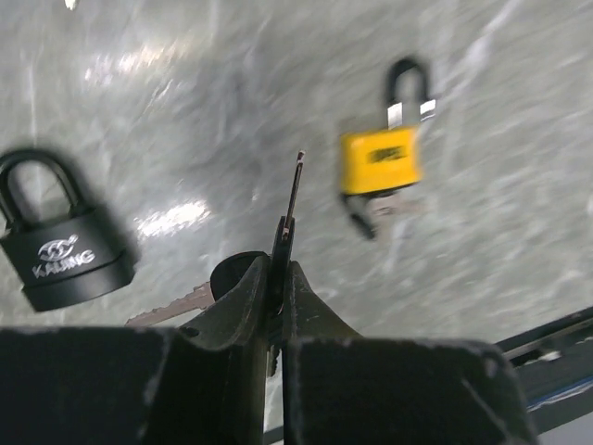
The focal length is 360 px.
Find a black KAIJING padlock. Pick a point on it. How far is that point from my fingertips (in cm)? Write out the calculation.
Where the fingertips would meet: pixel (280, 268), depth: about 14.9 cm
Black KAIJING padlock: pixel (70, 260), depth: about 19.9 cm
Forward = object depth - fingertip depth = 19.9 - 14.9 = 5.0 cm
Right of the fingertips: about -11.8 cm
Down from the fingertips: about 0.2 cm
Distance = sqrt(forward^2 + right^2 + down^2) = sqrt(5.0^2 + (-11.8)^2 + 0.2^2) = 12.8 cm
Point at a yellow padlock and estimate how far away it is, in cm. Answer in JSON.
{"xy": [380, 159], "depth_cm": 21.8}
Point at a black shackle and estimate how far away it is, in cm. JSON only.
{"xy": [409, 64], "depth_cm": 22.6}
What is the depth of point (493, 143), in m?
0.265
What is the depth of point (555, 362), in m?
0.376
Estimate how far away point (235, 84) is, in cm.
21.1
